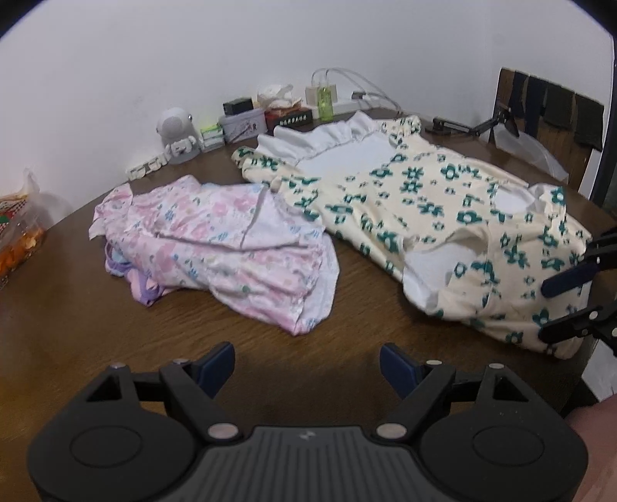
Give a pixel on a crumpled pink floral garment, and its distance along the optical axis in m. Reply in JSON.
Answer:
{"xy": [224, 239], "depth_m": 0.237}

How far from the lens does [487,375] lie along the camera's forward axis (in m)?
0.085

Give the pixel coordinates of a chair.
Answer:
(552, 116)

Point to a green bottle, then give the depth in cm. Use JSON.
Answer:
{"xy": [325, 102], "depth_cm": 62.2}

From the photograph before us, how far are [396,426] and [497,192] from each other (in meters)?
0.387

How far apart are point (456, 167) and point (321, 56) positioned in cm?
52.4

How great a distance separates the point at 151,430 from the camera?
5.5 cm

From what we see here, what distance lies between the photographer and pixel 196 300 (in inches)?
10.23

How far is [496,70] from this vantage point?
2.710 feet

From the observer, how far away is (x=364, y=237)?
26.0cm

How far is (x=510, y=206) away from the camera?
11.71 inches

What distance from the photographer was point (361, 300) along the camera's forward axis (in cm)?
23.6

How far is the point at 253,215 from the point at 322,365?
14.1cm

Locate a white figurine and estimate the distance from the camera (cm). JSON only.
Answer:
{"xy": [176, 131], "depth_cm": 53.1}

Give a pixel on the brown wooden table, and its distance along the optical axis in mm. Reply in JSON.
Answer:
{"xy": [77, 301], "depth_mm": 288}

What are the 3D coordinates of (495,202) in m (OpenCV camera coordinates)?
(0.246, -0.099, 0.306)

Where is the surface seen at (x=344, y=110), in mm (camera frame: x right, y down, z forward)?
(102, -454, 673)

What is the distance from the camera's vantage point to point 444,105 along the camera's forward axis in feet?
2.775

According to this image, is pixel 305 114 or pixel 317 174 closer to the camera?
pixel 317 174

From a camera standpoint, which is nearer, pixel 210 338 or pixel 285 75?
pixel 210 338

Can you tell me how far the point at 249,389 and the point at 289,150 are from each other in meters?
0.399
